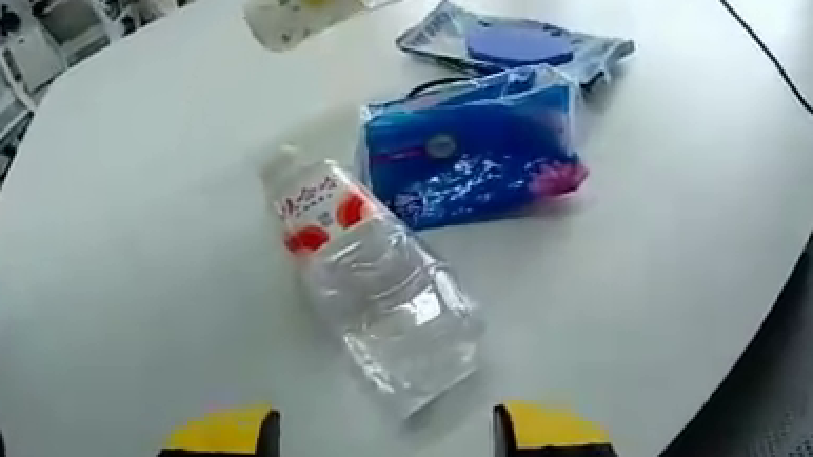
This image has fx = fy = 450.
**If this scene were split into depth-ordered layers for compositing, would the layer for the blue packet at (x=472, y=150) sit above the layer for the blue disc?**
Yes.

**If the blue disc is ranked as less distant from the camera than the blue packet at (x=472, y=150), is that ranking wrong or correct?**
Wrong.

